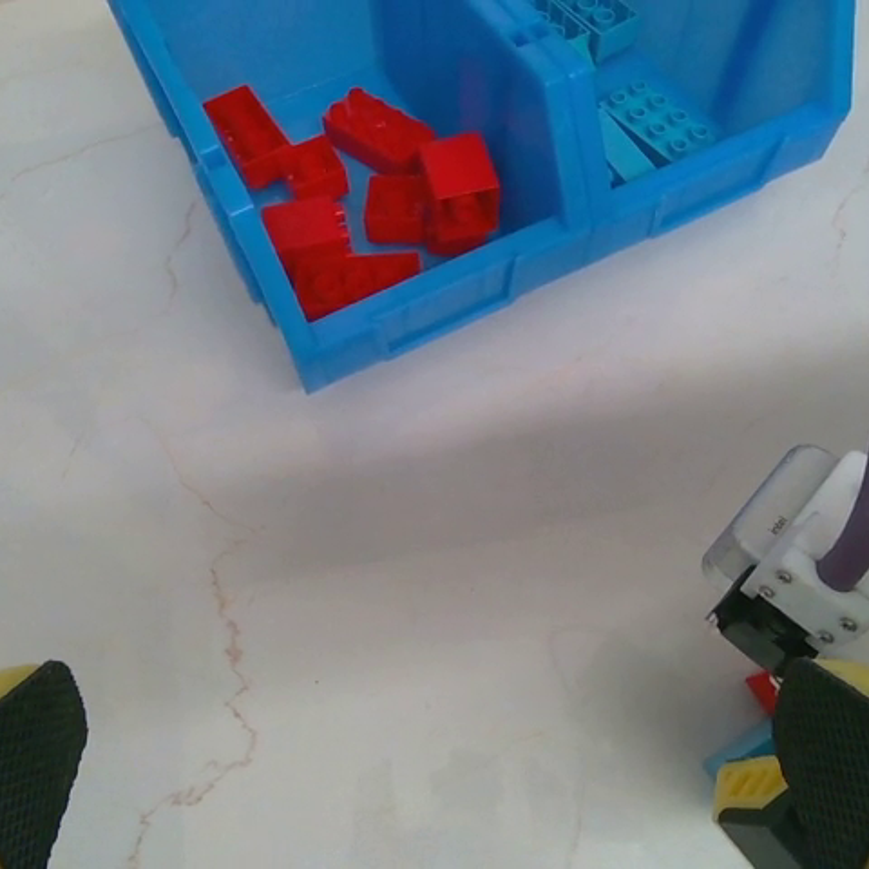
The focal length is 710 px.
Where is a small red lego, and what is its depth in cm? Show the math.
Pixel: (366, 127)
Opposite edges: (360, 162), (390, 106)
Apparent size = sqrt((390 - 360)^2 + (162 - 106)^2) = 64 px
Physical size: about 3.6 cm
Depth = focal length * physical size / apparent size = 710 * 3.6 / 64 = 39.9 cm
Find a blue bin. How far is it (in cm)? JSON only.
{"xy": [757, 71], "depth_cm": 37.8}
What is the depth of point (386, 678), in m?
0.302
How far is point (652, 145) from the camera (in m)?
0.393
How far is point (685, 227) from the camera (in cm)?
39.6
